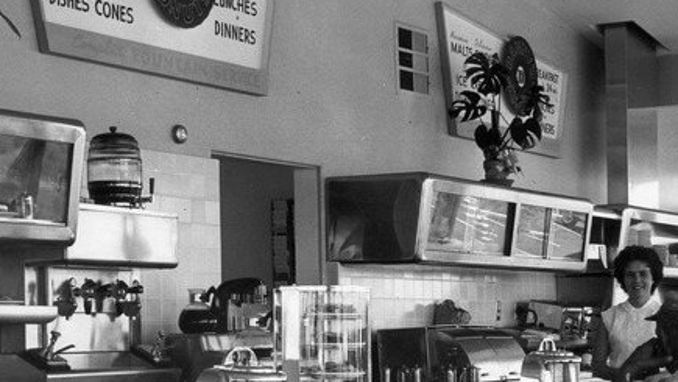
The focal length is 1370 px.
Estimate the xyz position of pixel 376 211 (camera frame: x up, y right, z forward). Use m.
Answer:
(-0.12, 0.22, 8.18)

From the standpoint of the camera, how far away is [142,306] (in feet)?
22.4

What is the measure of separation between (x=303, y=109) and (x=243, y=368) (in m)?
4.27

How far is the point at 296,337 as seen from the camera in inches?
162

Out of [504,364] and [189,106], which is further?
[504,364]

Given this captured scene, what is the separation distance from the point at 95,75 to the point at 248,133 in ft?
3.96

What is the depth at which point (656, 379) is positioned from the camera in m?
4.59

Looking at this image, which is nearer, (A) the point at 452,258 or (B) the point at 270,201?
(A) the point at 452,258

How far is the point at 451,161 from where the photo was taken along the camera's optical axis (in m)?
9.57

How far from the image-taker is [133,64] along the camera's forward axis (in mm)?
6737

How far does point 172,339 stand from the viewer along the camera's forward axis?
6.73 meters

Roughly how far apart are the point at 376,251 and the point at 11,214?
294 centimetres

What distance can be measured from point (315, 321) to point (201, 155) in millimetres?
3193

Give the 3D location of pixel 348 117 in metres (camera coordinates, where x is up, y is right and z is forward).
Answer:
(0.45, 0.06, 8.40)

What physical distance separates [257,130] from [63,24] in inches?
61.4

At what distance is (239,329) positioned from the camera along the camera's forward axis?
6971mm

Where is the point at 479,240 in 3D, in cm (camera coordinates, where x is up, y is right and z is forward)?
(-33, 93, 907)

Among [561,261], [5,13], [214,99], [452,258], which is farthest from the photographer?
[561,261]

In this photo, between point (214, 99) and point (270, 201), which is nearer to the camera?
point (214, 99)

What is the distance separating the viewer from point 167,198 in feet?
22.8

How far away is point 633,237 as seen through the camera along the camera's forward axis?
1138 centimetres

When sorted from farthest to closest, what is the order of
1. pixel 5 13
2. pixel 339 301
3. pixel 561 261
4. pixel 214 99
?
1. pixel 561 261
2. pixel 214 99
3. pixel 5 13
4. pixel 339 301

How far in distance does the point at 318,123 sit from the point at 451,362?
1.72 metres
